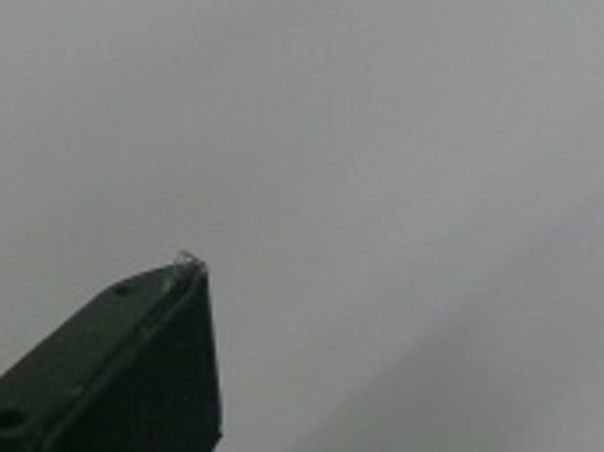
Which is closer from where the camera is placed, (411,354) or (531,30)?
(411,354)

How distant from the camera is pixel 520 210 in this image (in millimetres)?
159

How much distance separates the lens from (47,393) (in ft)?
0.23

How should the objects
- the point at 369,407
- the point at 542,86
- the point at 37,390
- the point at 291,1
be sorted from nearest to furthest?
the point at 37,390, the point at 369,407, the point at 542,86, the point at 291,1

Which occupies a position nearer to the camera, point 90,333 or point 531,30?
point 90,333

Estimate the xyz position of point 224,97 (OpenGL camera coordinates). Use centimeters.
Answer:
(-1.7, 2.9, -18.4)

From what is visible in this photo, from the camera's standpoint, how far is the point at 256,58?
0.612 feet

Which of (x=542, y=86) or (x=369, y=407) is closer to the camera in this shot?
(x=369, y=407)

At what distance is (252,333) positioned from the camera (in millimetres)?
160

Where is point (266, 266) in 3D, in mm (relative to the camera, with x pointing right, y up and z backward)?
(-7, -9, -165)

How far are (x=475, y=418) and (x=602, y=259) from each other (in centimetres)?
4.2

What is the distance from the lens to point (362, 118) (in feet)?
0.57

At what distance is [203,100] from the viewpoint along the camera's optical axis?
0.605ft

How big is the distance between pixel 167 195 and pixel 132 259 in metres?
0.02

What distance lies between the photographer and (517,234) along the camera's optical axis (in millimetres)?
157

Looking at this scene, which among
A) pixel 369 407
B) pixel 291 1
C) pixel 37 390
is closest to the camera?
pixel 37 390

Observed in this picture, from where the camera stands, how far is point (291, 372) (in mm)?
155

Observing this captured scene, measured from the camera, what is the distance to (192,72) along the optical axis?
7.41 inches

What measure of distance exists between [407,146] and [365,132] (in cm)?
1.0

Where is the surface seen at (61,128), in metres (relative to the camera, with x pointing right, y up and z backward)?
(-0.053, 0.022, -0.188)

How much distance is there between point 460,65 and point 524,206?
39 millimetres

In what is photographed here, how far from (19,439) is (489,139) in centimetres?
12.5

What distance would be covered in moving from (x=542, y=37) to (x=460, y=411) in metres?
0.09
